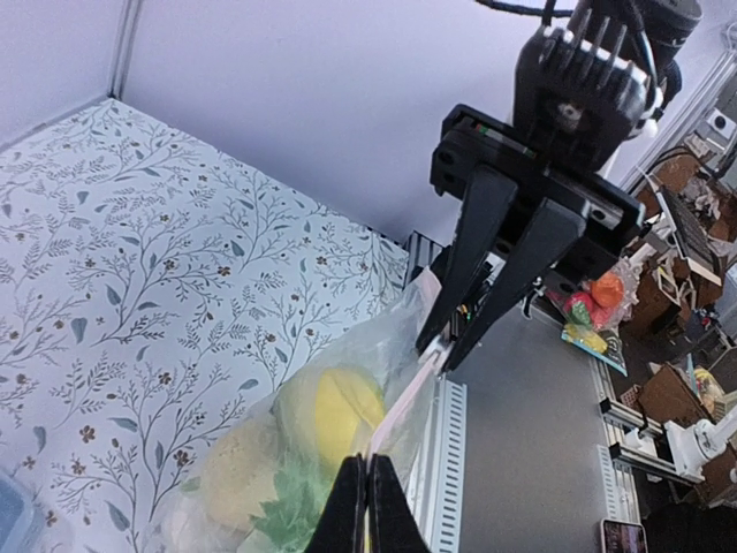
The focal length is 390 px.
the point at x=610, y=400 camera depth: 68.4 cm
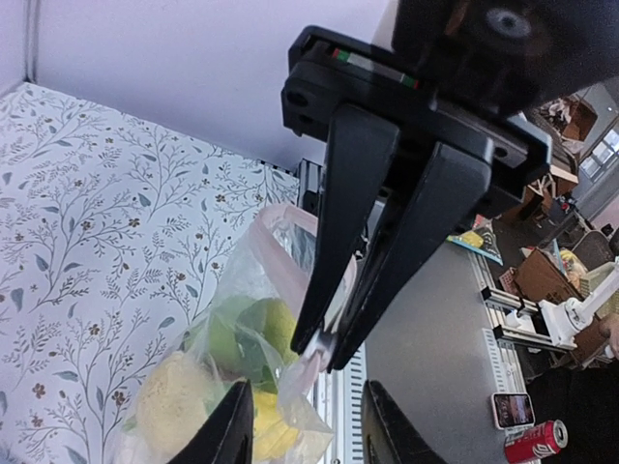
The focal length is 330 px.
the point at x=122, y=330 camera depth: 34.7 cm
